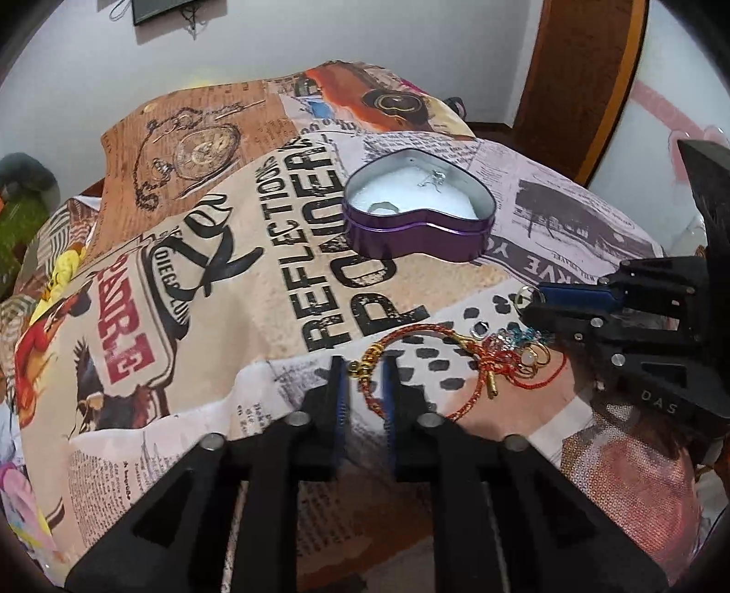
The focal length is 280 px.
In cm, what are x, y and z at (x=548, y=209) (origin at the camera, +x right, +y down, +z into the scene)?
(16.4, -7.8, 20.6)

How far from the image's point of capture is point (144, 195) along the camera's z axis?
0.33m

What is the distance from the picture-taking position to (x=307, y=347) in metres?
0.13

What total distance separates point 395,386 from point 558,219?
0.21 meters

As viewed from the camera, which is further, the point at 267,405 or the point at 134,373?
the point at 134,373

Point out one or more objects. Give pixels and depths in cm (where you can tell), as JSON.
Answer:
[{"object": "purple heart-shaped tin", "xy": [418, 215], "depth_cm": 15.6}, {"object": "red-gold cord bracelet", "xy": [411, 366]}]

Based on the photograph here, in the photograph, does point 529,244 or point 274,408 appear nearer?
point 274,408

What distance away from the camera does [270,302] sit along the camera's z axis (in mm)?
139

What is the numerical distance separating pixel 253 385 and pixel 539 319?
150 millimetres

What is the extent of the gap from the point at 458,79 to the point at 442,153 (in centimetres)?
165.8

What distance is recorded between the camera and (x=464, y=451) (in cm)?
6.3

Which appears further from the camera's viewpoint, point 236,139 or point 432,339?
point 236,139

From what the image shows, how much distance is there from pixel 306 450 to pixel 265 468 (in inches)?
0.59

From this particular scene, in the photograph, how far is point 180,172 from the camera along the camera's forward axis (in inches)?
14.06

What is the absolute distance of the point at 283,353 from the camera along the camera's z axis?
0.12 m

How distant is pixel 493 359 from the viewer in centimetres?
12.7

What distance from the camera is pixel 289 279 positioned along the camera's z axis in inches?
5.93

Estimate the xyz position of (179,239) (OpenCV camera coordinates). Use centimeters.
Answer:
(-15.4, -4.7, 19.6)
